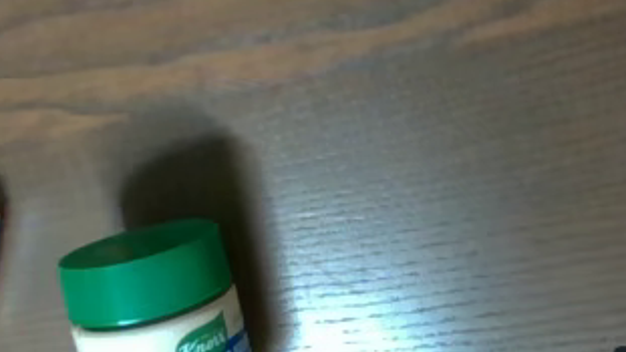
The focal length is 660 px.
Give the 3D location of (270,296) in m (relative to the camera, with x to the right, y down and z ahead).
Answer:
(-0.019, 0.053, 0.284)

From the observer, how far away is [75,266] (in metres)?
0.239

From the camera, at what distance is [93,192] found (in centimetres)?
29.1

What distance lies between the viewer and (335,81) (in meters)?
0.261

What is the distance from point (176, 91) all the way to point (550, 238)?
0.527 feet

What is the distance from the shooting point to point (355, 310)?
0.910 ft

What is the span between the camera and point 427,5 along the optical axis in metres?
0.249

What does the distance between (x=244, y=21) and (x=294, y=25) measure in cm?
2.1

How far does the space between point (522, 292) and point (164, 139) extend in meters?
0.159

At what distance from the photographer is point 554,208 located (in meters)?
0.254

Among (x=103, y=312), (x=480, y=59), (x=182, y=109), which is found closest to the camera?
(x=103, y=312)

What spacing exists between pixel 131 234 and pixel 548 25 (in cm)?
18.0

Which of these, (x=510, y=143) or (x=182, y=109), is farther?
(x=182, y=109)

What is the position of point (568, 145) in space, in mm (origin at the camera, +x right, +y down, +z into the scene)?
(93, -11, 249)

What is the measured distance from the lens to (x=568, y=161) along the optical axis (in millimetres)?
250

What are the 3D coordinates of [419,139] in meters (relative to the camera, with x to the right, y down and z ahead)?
(0.041, -0.014, 0.258)

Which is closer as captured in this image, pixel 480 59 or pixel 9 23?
pixel 480 59

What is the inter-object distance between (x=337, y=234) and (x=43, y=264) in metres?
0.144

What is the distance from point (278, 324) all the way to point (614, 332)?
133mm

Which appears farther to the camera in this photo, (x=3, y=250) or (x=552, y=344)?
(x=3, y=250)

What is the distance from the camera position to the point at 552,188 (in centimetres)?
25.3

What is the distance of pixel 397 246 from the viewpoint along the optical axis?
0.269m

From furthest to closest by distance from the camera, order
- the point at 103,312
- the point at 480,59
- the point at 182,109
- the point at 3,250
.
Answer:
the point at 3,250 → the point at 182,109 → the point at 480,59 → the point at 103,312
